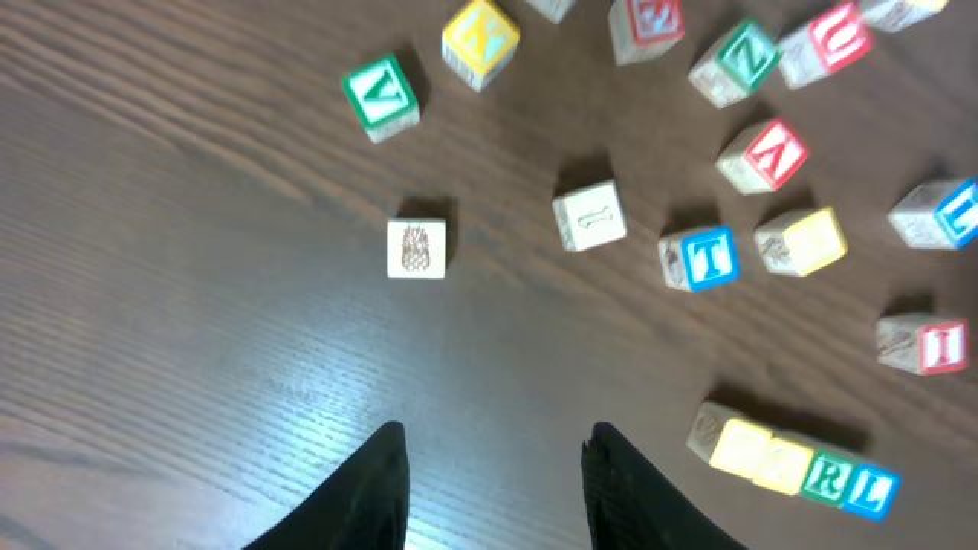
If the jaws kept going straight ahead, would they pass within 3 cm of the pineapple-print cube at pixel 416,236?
No

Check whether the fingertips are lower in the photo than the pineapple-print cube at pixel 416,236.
Yes

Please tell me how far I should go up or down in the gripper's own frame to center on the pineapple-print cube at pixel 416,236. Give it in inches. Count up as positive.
-0.9

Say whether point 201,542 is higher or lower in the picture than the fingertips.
Lower

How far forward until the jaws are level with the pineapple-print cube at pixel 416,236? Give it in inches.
6.7

